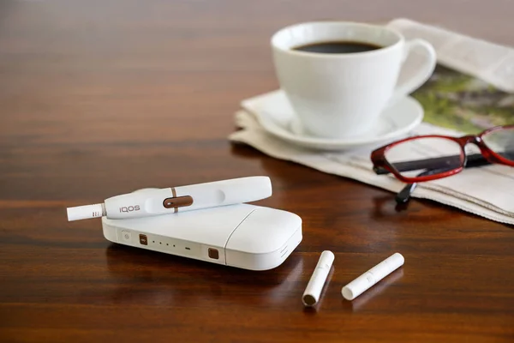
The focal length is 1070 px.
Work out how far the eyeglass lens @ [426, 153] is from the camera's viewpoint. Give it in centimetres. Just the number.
71.6
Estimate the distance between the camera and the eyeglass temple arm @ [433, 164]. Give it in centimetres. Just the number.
69.0
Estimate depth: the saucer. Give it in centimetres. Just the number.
77.0
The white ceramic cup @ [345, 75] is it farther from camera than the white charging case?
yes
